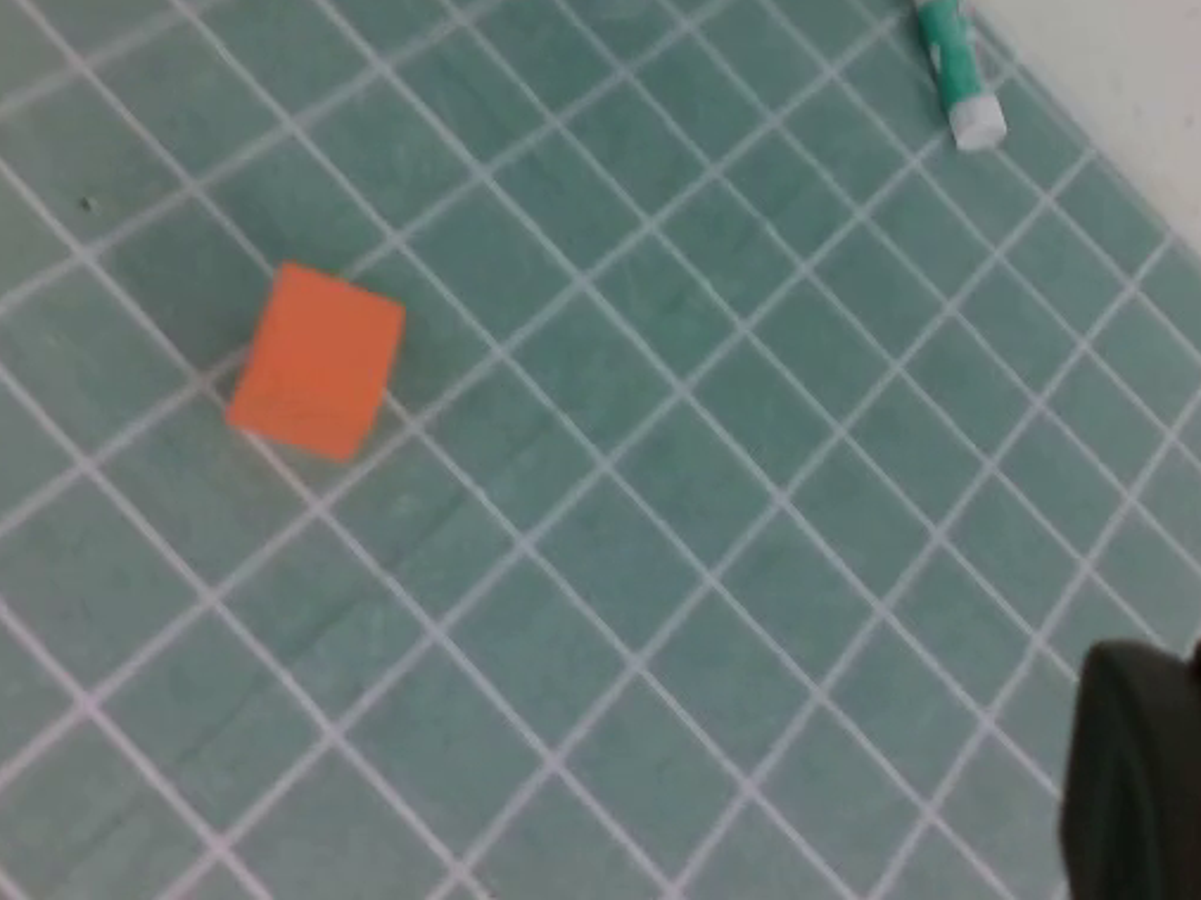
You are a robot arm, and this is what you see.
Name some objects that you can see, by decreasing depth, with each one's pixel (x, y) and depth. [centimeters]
white object: [979, 122]; 59.0 cm
orange block: [314, 378]; 38.7 cm

